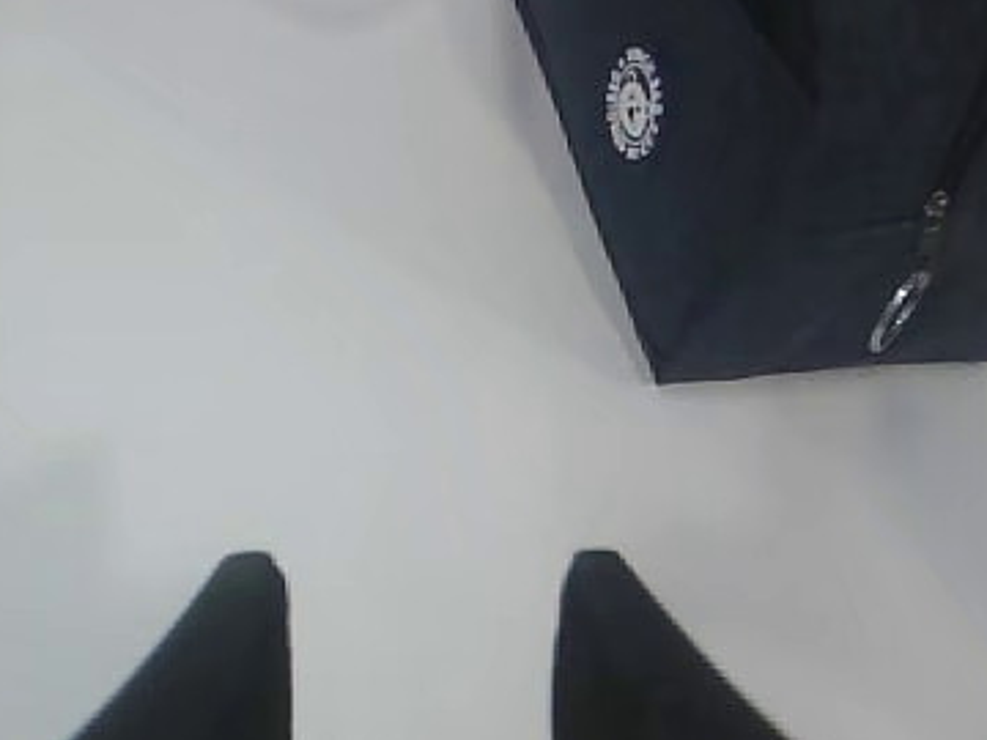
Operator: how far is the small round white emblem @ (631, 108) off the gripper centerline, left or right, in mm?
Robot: Roughly 66 mm to the right for the small round white emblem @ (631, 108).
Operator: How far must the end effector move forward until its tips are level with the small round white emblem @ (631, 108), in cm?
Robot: About 30.3 cm.
